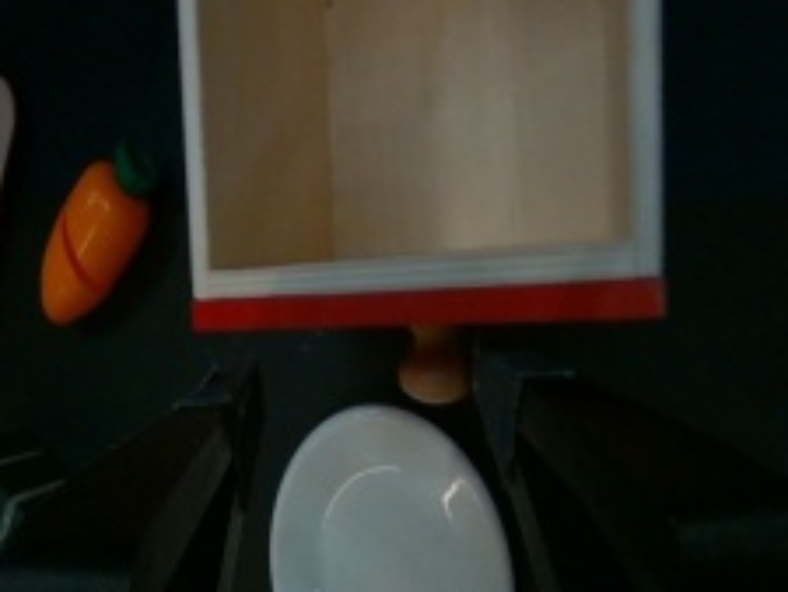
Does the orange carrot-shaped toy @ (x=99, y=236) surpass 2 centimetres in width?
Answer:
yes
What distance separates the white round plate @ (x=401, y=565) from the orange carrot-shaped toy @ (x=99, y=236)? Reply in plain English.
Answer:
About 16.0 centimetres apart.
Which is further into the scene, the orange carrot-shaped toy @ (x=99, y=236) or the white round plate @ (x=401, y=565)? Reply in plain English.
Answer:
Looks like the orange carrot-shaped toy.
